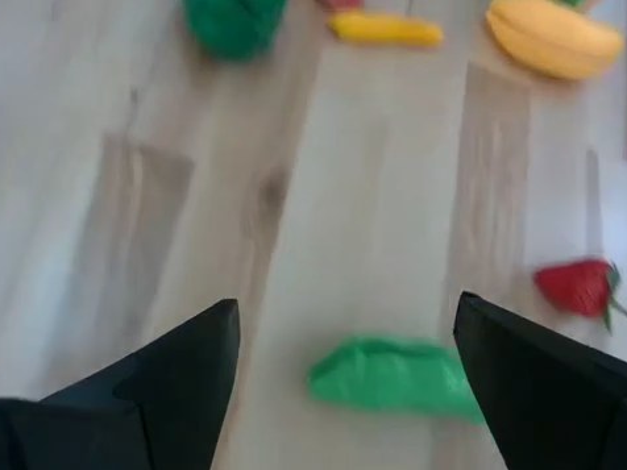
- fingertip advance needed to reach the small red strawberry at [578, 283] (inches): 3.8
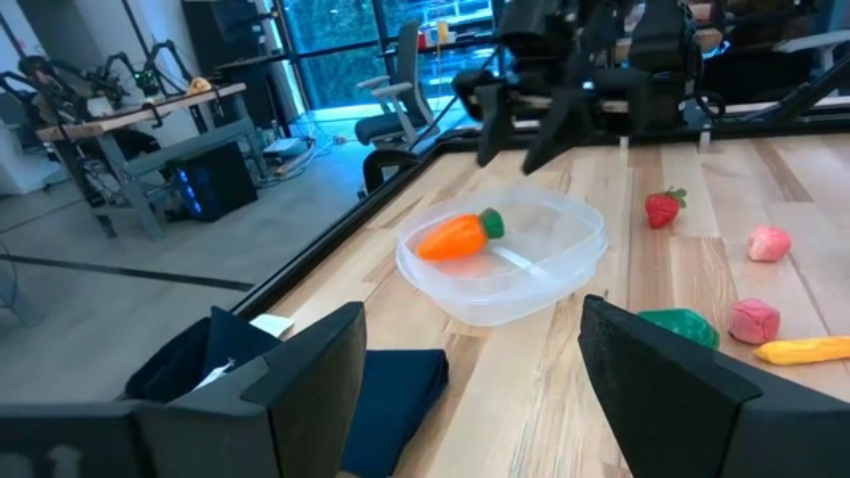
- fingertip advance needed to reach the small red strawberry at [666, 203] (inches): 12.5
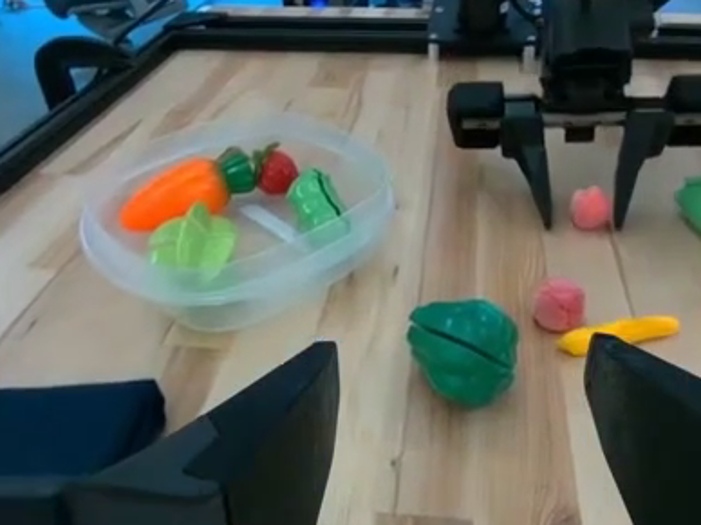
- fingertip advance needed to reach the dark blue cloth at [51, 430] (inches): 4.4
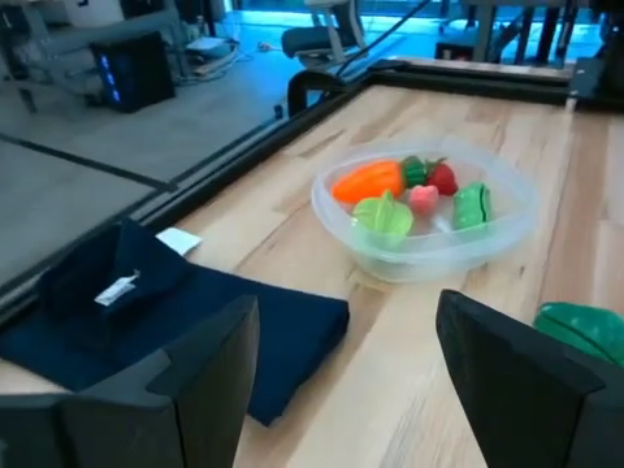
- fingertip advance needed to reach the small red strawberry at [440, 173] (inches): 12.2
